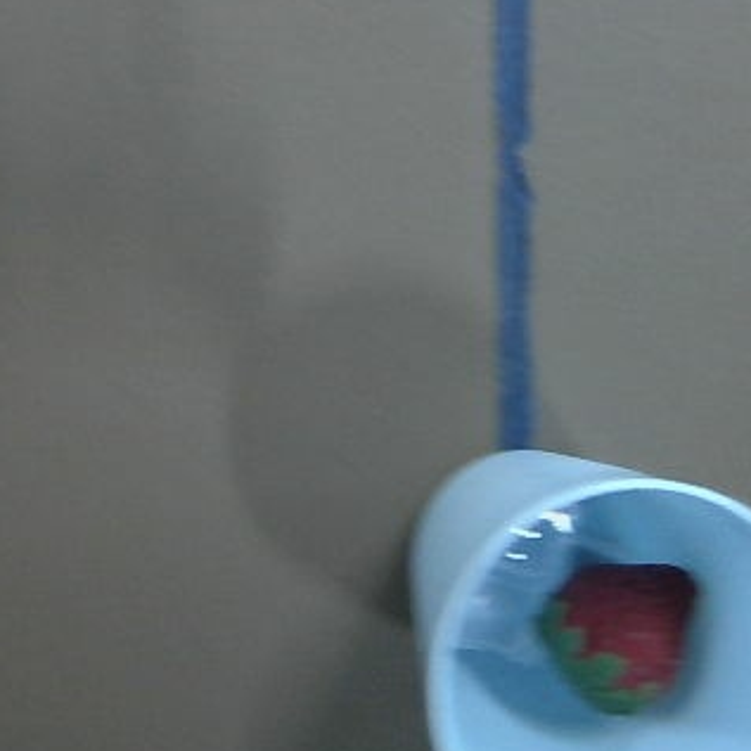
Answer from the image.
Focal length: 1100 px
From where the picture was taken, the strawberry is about 26 cm away.
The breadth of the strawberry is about 3 cm.
